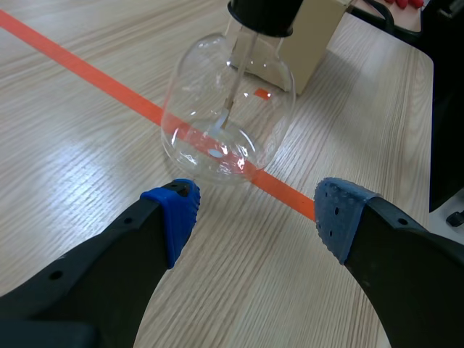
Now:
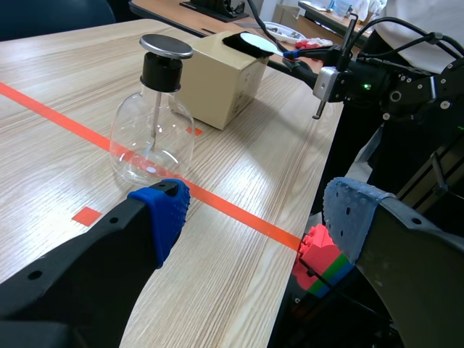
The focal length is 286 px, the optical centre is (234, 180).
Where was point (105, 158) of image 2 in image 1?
[151, 133]
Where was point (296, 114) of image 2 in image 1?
[383, 75]
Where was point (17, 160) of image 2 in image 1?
[25, 134]
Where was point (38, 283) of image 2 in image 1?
on the gripper
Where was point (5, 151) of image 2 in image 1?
[8, 119]
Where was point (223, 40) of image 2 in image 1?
out of view
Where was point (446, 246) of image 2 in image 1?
on the gripper
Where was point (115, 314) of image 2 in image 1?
on the gripper
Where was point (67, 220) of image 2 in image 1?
hidden
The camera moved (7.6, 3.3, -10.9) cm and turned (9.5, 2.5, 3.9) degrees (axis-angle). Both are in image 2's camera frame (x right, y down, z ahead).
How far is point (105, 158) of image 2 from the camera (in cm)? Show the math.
Same point in image 1: (151, 133)
Lens distortion: small
Corrected for the turn = (151, 133) rotated by (-9.5, -2.5, -3.9) degrees = (137, 187)
Shift in x = 137 - 105 = 32 px
Pixels from centre = 137 - 234 = -97 px
Depth = (focal length · move right - pixels from centre · move ahead) / shift = (286 · 7.6 - (-97) · (-10.9)) / 32 = (2173.6 - 1057.3) / 32 = 1116.3 / 32 = 34.9 cm
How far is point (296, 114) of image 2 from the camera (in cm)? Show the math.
Same point in image 1: (383, 75)
Lens distortion: small
Corrected for the turn = (383, 75) rotated by (-9.5, -2.5, -3.9) degrees = (356, 119)
Shift in x = 356 - 296 = 60 px
Pixels from centre = 356 - 234 = 122 px
Depth = (focal length · move right - pixels from centre · move ahead) / shift = (286 · 7.6 - 122 · (-10.9)) / 60 = (2173.6 - (-1329.8)) / 60 = 3503.4 / 60 = 58.4 cm
